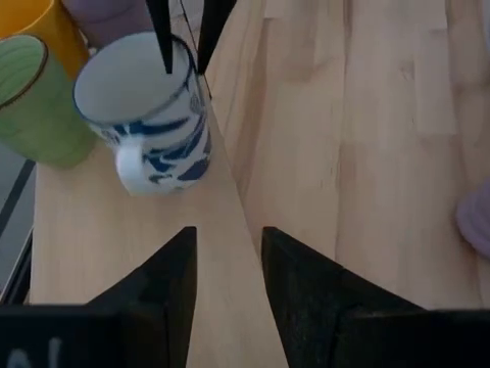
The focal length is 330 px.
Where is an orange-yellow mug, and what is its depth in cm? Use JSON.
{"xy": [46, 19], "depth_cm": 30.2}
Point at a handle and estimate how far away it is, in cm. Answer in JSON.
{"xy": [128, 148], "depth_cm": 20.9}
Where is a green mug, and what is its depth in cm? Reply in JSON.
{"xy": [19, 73], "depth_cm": 29.5}
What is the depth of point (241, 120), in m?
0.495
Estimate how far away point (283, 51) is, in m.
0.537
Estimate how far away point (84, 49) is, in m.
0.361
